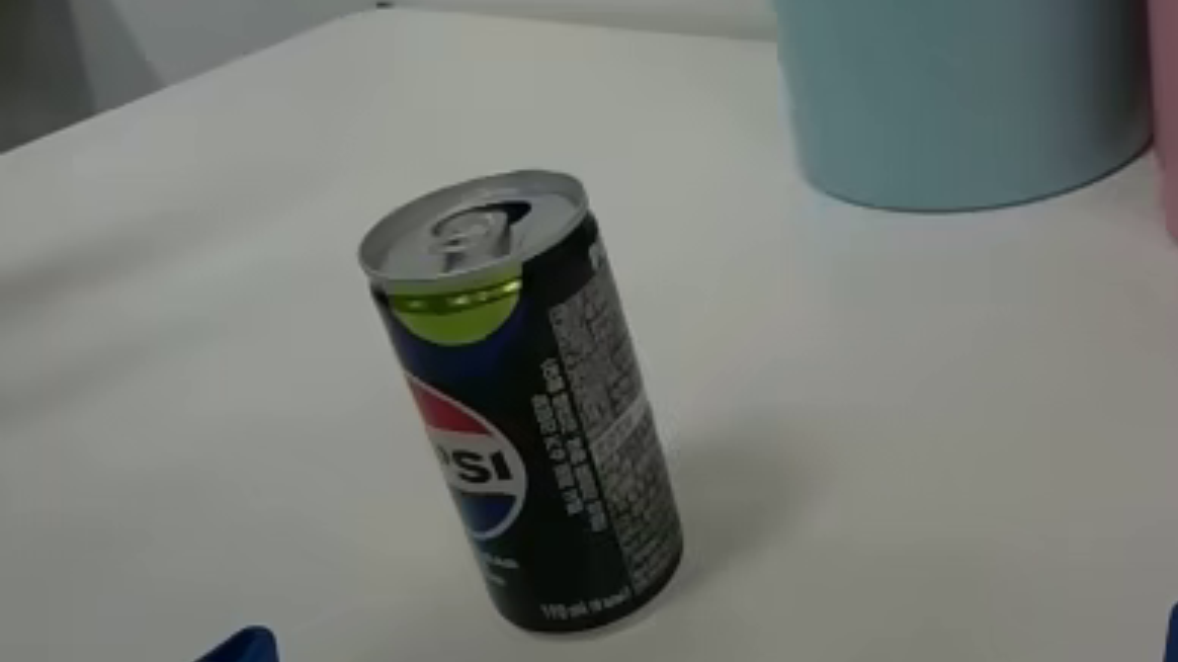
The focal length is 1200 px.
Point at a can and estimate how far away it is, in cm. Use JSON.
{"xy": [508, 326], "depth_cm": 24.9}
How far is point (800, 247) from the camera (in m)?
0.451
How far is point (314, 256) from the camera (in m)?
0.537
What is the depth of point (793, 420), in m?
0.354
